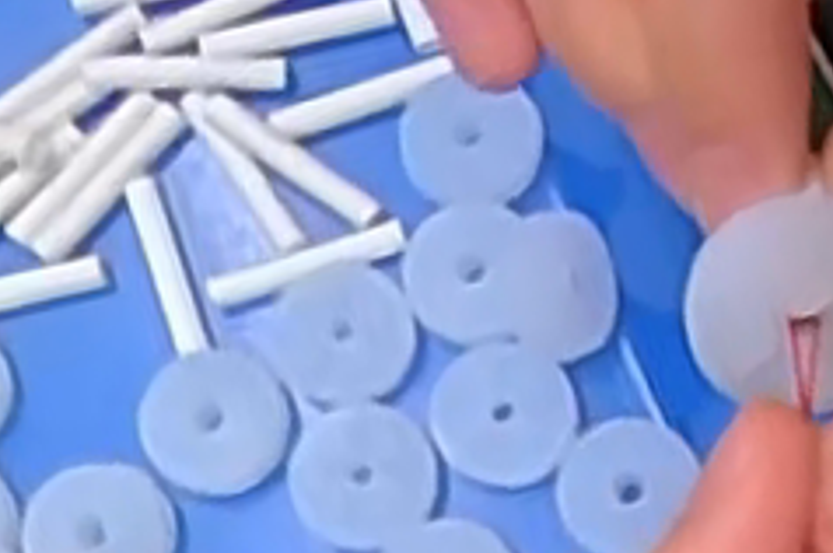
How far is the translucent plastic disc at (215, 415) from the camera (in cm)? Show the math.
Opposite edges: (136, 423), (293, 423)
Physical size ≈ 2.3 cm
Size in pixels = 293 − 136 = 157 px
Focal length ≈ 2010 px
Distance from the camera = focal length × physical size ÷ size in pixels = 2010 × 2.3 ÷ 157 = 29.4 cm
